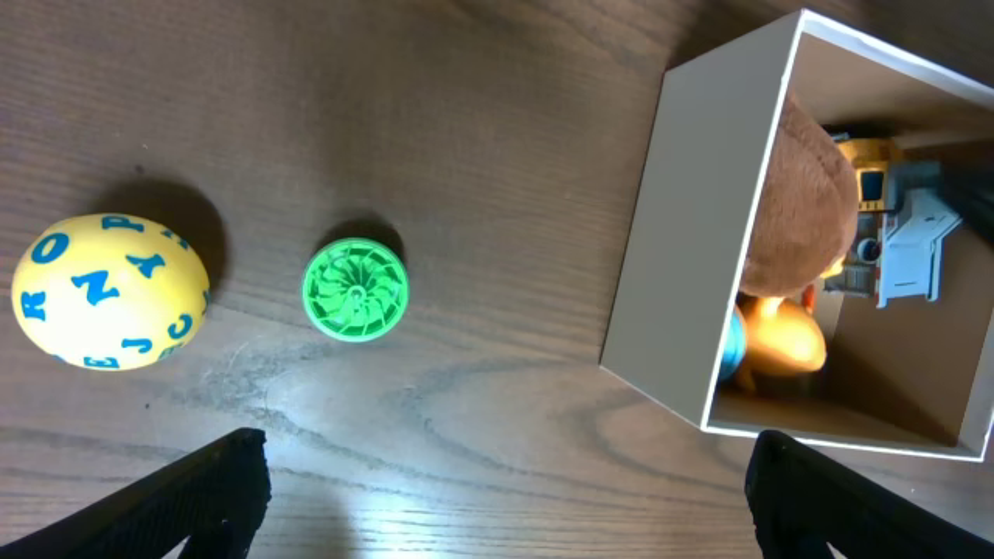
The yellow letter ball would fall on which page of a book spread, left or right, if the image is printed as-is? left
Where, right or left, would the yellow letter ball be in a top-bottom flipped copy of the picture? left
